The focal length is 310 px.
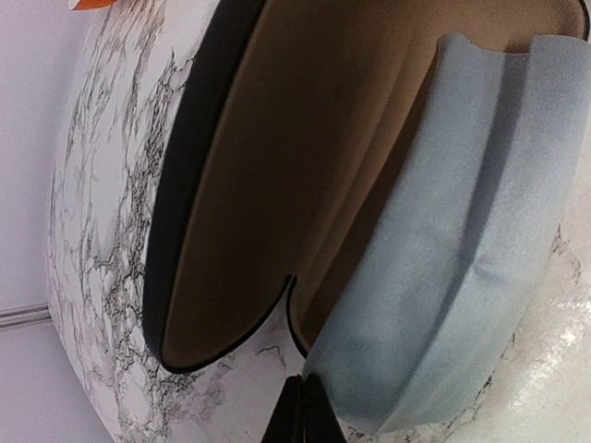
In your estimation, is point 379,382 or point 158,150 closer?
point 379,382

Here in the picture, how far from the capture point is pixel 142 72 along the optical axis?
8.11 inches

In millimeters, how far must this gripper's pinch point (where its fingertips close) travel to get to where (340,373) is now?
13

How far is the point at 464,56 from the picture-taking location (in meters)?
0.082

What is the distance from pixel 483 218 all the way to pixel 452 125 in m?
0.030

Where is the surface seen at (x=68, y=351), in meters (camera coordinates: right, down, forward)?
(-0.397, 0.210, 0.403)

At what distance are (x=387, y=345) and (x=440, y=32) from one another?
10.7 centimetres

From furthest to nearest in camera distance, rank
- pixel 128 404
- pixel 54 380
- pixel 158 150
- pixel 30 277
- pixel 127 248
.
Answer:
pixel 30 277
pixel 54 380
pixel 128 404
pixel 127 248
pixel 158 150

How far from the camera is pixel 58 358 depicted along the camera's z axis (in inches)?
17.57

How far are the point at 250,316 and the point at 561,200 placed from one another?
10.9 centimetres

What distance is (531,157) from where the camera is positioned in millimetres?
73

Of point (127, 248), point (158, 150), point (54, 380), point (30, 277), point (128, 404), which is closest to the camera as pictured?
point (158, 150)

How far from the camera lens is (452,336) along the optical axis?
8.7 centimetres

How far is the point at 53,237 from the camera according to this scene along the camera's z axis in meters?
0.387

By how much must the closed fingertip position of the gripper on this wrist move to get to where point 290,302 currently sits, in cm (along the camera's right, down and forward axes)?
(-0.5, -2.5, 2.4)

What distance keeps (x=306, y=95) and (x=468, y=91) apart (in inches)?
2.20

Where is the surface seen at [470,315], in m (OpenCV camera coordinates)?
(0.052, 0.027, 0.084)

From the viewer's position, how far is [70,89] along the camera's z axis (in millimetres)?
332

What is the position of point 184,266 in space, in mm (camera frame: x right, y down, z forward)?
(-24, 8, 60)

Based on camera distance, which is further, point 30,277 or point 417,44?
point 30,277

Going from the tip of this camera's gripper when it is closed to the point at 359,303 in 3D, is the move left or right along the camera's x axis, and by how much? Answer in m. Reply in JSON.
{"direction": "right", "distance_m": 0.018}

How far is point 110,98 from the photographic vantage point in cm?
24.1

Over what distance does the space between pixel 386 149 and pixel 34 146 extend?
525mm

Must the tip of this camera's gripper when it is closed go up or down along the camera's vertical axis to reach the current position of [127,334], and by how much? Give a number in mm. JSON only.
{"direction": "down", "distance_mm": 42}

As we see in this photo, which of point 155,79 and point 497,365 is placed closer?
point 497,365

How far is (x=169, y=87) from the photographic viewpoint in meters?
0.183
